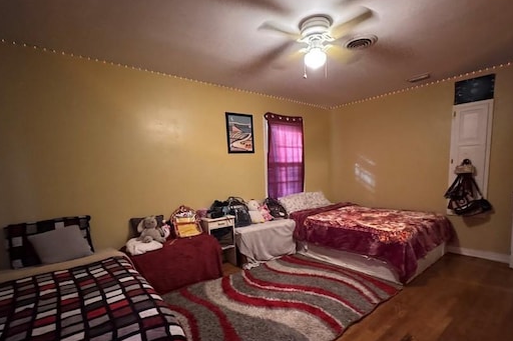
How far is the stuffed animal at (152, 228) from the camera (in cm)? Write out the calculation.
Edge pixels: (138, 237), (165, 237)
Actual size ≈ 27.6 cm
Size in the image = 165 - 138 = 27 px
Focal length ≈ 260 px
Distance from the camera = focal length * actual size / size in the image = 260 * 27.6 / 27 = 265.8 cm
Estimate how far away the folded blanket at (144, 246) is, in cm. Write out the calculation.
Edge pixels: (125, 250), (162, 244)
Actual size ≈ 35.5 cm
Size in the image = sqrt((162 - 125)^2 + (250 - 244)^2) = 37 px
Distance from the camera = focal length * actual size / size in the image = 260 * 35.5 / 37 = 249.5 cm
